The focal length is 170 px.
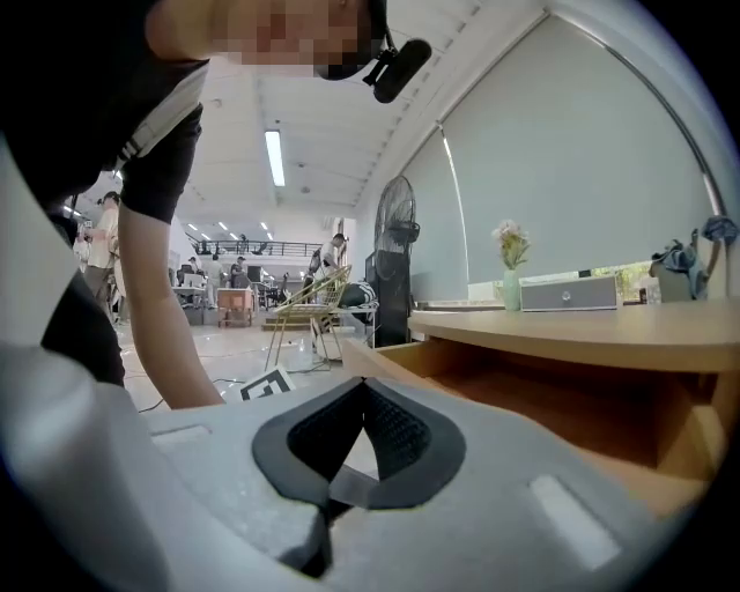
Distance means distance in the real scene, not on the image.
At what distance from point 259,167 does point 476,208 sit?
9.197 ft

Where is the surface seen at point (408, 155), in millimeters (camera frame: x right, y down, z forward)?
(440, -1619, 1689)

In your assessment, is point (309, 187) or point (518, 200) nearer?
point (518, 200)

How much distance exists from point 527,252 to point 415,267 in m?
1.15

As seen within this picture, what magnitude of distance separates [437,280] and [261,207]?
3.25 meters

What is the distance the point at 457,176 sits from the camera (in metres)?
1.22

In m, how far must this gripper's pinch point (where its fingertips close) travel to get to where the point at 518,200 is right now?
1.36

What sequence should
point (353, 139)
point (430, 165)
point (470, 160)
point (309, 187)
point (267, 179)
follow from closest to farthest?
point (470, 160) → point (430, 165) → point (353, 139) → point (267, 179) → point (309, 187)

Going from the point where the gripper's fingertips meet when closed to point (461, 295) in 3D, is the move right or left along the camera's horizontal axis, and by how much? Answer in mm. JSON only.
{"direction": "right", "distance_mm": 765}

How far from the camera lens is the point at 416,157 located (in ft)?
5.30

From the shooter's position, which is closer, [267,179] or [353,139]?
[353,139]

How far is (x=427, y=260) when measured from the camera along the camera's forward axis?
5.614 ft

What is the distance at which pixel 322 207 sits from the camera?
3.07 metres

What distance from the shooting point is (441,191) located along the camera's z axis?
1.42 meters

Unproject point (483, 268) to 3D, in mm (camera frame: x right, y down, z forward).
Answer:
(830, -196, 1150)

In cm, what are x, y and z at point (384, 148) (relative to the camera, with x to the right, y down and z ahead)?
(19.1, -202.8, 200.2)

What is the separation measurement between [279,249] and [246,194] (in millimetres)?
1139

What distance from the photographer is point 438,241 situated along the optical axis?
1534 mm

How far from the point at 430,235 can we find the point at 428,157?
82.6 cm

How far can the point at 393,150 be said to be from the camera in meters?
1.81

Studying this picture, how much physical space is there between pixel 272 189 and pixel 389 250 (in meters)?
2.45

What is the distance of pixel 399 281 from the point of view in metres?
1.34

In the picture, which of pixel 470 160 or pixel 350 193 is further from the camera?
pixel 350 193

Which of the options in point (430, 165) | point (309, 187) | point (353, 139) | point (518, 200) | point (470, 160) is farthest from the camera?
point (309, 187)

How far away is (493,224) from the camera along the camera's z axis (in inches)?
40.68

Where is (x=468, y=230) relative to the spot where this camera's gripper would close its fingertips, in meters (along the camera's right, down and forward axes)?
(0.777, -0.563, 1.121)
